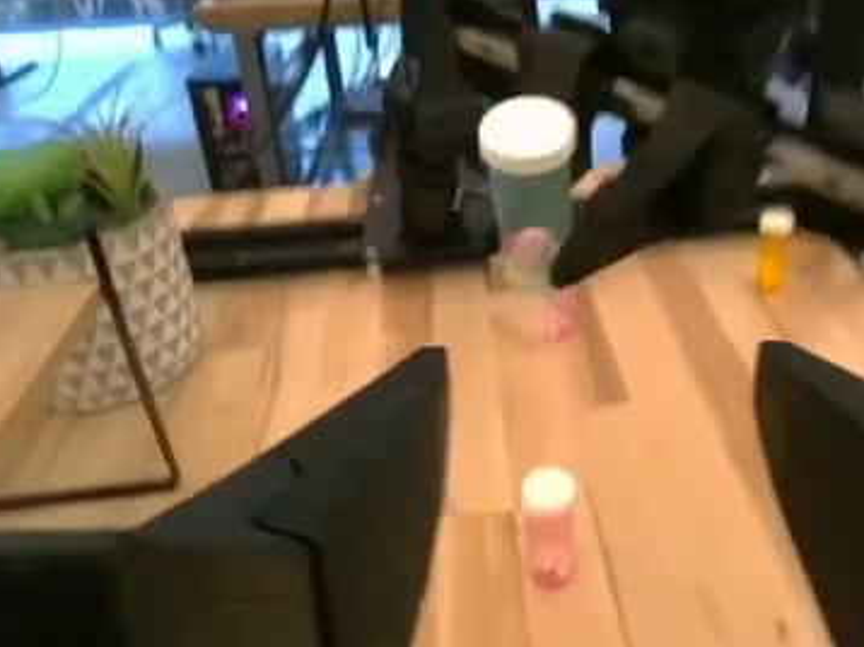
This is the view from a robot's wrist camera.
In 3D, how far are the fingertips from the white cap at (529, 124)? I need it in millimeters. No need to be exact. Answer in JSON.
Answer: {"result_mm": 124}
